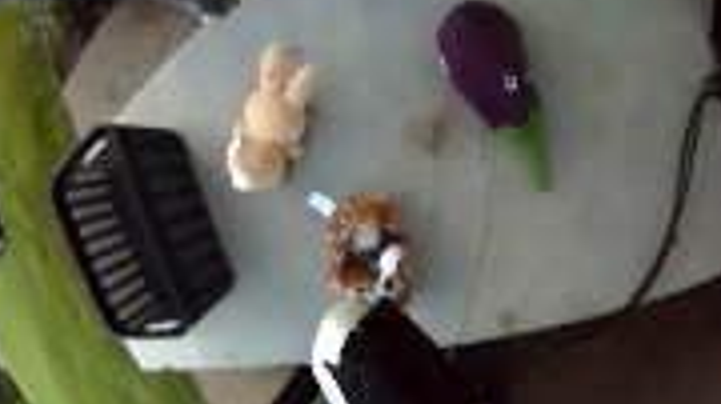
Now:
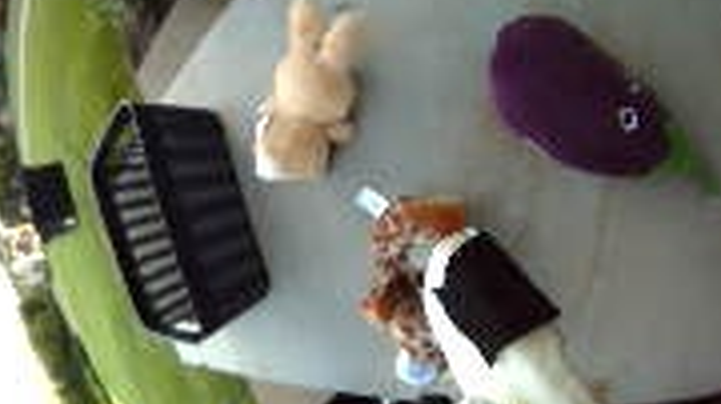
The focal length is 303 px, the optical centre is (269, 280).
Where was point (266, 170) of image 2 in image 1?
[240, 183]
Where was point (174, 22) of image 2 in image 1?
[103, 37]
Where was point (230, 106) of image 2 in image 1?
[192, 126]
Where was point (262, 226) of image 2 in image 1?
[226, 230]
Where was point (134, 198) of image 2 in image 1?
[93, 212]
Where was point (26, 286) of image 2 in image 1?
out of view
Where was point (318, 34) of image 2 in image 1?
[282, 79]
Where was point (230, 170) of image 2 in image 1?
[193, 183]
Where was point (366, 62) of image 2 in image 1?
[317, 97]
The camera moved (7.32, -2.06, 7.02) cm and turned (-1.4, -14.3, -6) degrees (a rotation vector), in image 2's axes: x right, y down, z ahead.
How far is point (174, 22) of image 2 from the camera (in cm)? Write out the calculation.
Match in image 1: (103, 37)
Lens distortion: too large to triangulate
Depth ≈ 109.8 cm
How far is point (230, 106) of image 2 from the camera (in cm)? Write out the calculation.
Match in image 1: (192, 126)
Lens distortion: too large to triangulate
Depth ≈ 40.4 cm
